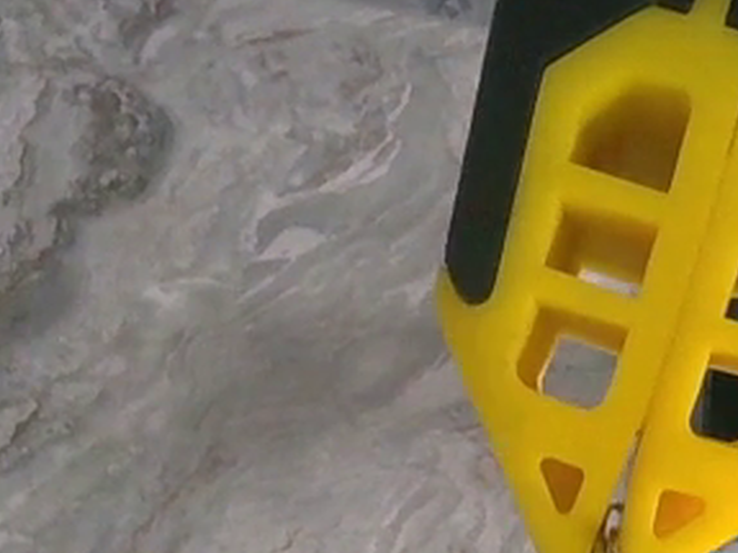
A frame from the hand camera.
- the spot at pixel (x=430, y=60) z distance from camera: 25.1 inches
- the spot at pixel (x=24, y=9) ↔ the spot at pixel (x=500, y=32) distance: 24.0 inches
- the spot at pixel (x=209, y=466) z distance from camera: 16.6 inches
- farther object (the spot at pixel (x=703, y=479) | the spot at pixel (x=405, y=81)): the spot at pixel (x=405, y=81)
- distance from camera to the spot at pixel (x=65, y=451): 16.8 inches
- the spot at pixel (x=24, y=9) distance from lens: 25.8 inches
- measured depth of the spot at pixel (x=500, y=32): 4.0 inches
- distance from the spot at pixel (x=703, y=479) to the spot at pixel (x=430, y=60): 22.0 inches
